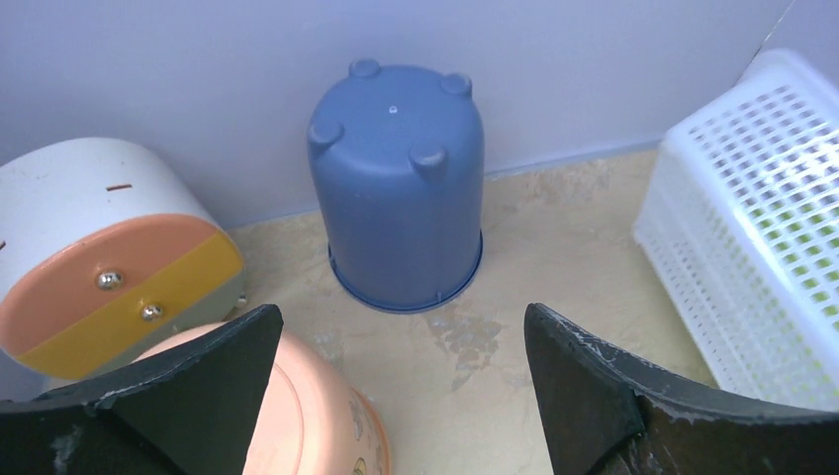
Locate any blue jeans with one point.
I don't see the blue jeans anywhere in the frame.
Do you have the tub in sight? Reply YES or NO.
YES.
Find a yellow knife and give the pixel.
The camera can't see the yellow knife from here.
